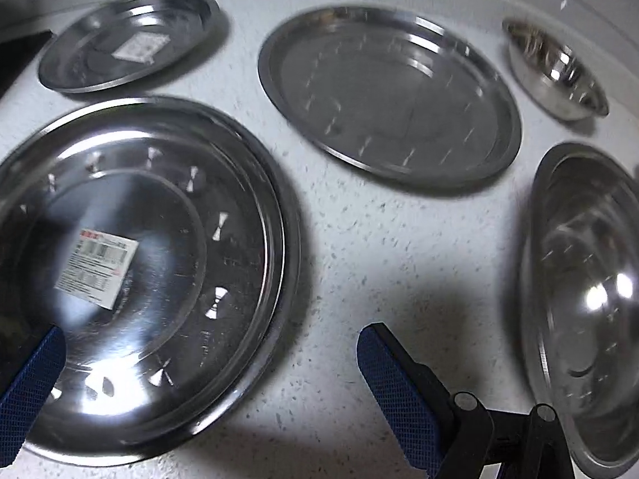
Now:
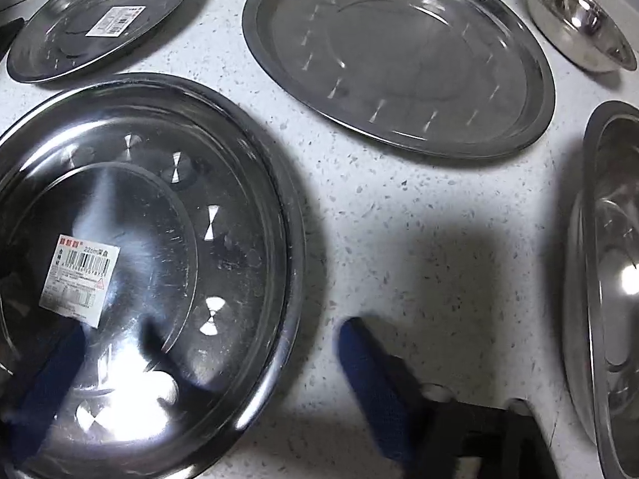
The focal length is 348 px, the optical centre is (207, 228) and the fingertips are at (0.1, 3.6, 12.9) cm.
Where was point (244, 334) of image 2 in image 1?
[243, 319]
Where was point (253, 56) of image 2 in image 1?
[265, 92]
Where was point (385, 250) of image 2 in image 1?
[364, 258]
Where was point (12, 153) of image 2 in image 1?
[38, 153]
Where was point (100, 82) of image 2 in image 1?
[128, 99]
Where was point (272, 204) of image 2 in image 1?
[274, 213]
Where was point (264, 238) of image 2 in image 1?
[265, 241]
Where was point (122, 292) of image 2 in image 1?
[136, 280]
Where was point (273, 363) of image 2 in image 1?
[265, 344]
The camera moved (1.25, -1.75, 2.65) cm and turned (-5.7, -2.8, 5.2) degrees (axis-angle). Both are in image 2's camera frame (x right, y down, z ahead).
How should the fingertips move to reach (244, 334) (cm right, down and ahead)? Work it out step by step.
Match in image 1: (243, 319)
Lens distortion: small
Corrected for the turn = (243, 319) rotated by (5.7, 2.8, -5.2) degrees = (266, 279)
Parallax in y = 279 - 334 = -55 px
Pixels from centre = 279 - 228 = 51 px
Depth = (focal length * move down - pixels from centre * move ahead) / parallax = (348 * (-1.75) - 51 * 2.65) / (-55) = (-609 - 135.15) / (-55) = -744.15 / (-55) = 13.5 cm
Right of the camera ≈ 1.5 cm
Down from the camera ≈ 4.3 cm
From the fingertips = (right, down, depth) - fingertips = (1.5, 4.3, 13.5) - (0.1, 3.6, 12.9) = (1.4, 0.7, 0.6) cm
Would the fingertips close on that exact spot? yes
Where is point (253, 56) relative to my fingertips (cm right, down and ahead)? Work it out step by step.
Match in image 1: (265, 92)
Lens distortion: too large to triangulate
Depth by eye ≈ 17.5 cm
Right of the camera ≈ 2.6 cm
Down from the camera ≈ -9.5 cm
From the fingertips = (right, down, depth) - fingertips = (2.6, -9.5, 17.5) - (0.1, 3.6, 12.9) = (2.5, -13.1, 4.6) cm
Would the fingertips close on that exact spot? no
